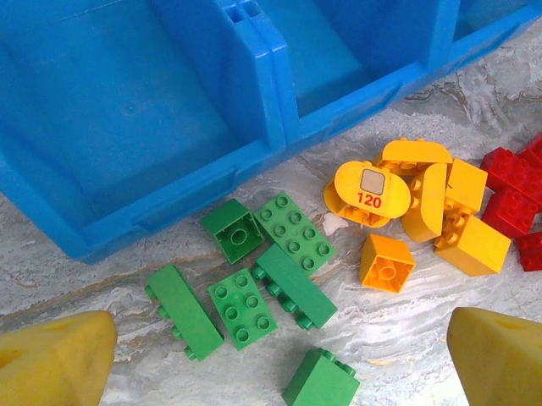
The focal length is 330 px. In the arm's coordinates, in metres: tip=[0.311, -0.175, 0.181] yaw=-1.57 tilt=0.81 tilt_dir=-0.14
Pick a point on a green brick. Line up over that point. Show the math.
Green brick: pixel (243, 310)
Going straight down, the gripper lands at: (249, 325)
Offset right in the picture ≈ -0.004 m
Offset up in the picture ≈ 0.010 m
Picture right, in the arm's axes = (cos(yaw), sin(yaw)) = (cos(-1.57), sin(-1.57)) = (0.001, -1.000)
Picture up, in the arm's axes = (-sin(yaw), cos(yaw)) = (1.000, 0.001)
Move = offset right × picture right + offset up × picture up = -0.004 × (0.001, -1.000) + 0.010 × (1.000, 0.001) = (0.010, 0.004) m
Target = tip + move = (0.311, -0.175) + (0.010, 0.004) = (0.321, -0.171) m
Distance to move = √(0.010² + 0.004²) = 0.011 m
Lined up already (within 0.02 m)? 0.011 < 0.02, so yes
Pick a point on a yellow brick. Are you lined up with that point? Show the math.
Yellow brick: pixel (388, 264)
Going straight down, the gripper lands at: (249, 325)
Offset right in the picture ≈ 0.105 m
Offset up in the picture ≈ 0.044 m
Picture right, in the arm's axes = (cos(yaw), sin(yaw)) = (cos(-1.57), sin(-1.57)) = (0.001, -1.000)
Picture up, in the arm's axes = (-sin(yaw), cos(yaw)) = (1.000, 0.001)
Move = offset right × picture right + offset up × picture up = 0.105 × (0.001, -1.000) + 0.044 × (1.000, 0.001) = (0.044, -0.105) m
Target = tip + move = (0.311, -0.175) + (0.044, -0.105) = (0.355, -0.280) m
Distance to move = √(0.044² + (-0.105)²) = 0.114 m
Lined up (within 0.02 m)? 0.114 ≥ 0.02, so no
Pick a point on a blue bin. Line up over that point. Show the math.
Blue bin: pixel (144, 106)
Going straight down, the gripper lands at: (249, 325)
Offset right in the picture ≈ -0.094 m
Offset up in the picture ≈ 0.176 m
Picture right, in the arm's axes = (cos(yaw), sin(yaw)) = (cos(-1.57), sin(-1.57)) = (0.001, -1.000)
Picture up, in the arm's axes = (-sin(yaw), cos(yaw)) = (1.000, 0.001)
Move = offset right × picture right + offset up × picture up = -0.094 × (0.001, -1.000) + 0.176 × (1.000, 0.001) = (0.176, 0.094) m
Target = tip + move = (0.311, -0.175) + (0.176, 0.094) = (0.487, -0.081) m
Distance to move = √(0.176² + 0.094²) = 0.200 m
Lined up already (within 0.02 m)? 0.200 ≥ 0.02, so no
